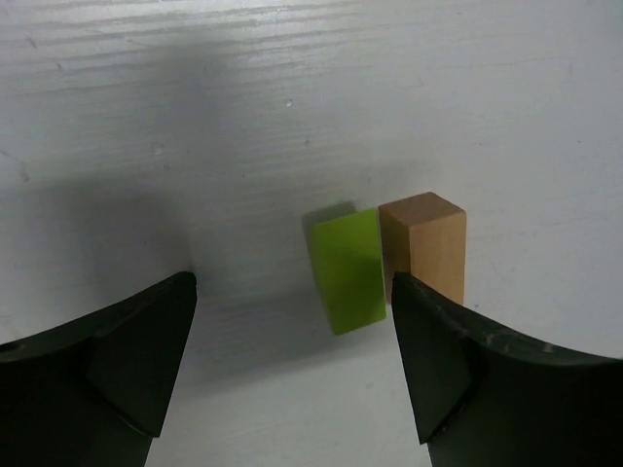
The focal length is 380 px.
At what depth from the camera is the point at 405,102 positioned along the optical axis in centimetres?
14.6

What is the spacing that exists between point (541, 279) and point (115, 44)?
0.743 ft

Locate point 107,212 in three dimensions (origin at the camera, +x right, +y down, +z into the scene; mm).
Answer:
(-68, -9, 132)

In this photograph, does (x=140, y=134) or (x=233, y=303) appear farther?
(x=233, y=303)

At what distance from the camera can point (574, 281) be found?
0.219 meters

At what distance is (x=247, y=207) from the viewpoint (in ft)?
0.479

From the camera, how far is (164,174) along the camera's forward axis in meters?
0.132

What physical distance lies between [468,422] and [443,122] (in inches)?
4.56

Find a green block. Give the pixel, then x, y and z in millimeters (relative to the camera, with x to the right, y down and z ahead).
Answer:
(346, 268), at (16, 12, 149)

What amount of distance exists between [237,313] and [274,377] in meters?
0.043

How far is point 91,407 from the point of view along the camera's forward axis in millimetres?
80

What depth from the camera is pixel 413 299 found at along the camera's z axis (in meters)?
0.118

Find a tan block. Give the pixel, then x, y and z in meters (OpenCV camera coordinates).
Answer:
[423, 243], at (0.046, 0.002, 0.146)

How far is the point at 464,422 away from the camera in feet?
0.259

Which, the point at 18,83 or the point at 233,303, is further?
the point at 233,303

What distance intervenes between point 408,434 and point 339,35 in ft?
0.737

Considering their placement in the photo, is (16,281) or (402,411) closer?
(16,281)

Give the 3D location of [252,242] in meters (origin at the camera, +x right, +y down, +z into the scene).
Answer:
(-0.020, 0.002, 0.152)

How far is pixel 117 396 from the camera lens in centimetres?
9.1
